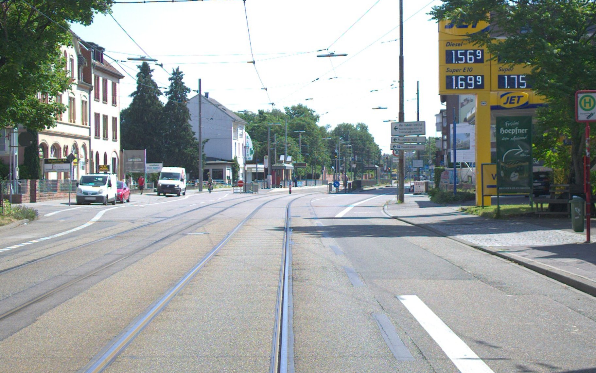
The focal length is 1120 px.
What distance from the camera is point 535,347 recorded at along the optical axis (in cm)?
1037

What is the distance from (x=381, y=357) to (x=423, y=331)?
1724 mm

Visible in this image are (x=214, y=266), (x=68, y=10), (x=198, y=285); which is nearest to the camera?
(x=198, y=285)

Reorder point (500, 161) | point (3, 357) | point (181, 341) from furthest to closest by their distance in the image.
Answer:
point (500, 161) → point (181, 341) → point (3, 357)

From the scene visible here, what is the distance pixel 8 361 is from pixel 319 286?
6.94 metres

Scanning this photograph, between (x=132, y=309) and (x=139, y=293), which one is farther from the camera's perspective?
(x=139, y=293)

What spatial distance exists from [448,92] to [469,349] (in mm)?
34701

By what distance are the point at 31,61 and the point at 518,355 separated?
26.8m

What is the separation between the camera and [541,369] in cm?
904

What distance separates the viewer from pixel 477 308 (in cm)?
1312

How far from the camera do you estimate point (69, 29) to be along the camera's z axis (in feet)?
129

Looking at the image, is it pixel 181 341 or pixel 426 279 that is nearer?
pixel 181 341

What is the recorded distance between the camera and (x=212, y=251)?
23.6 m

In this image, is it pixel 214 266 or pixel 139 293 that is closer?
pixel 139 293

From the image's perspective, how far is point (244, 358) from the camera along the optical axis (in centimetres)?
955

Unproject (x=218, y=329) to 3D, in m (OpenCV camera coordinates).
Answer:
(-0.81, 1.44, 11.39)

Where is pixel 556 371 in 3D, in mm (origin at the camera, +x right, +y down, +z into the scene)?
(2072, 1471, 8971)

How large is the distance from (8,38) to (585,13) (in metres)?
16.8

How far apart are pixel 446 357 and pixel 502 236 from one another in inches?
745

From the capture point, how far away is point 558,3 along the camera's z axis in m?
31.1

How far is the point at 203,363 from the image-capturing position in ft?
30.6

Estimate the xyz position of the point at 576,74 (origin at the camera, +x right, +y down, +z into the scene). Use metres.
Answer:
(8.28, -3.30, 33.24)

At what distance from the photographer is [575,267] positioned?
714 inches
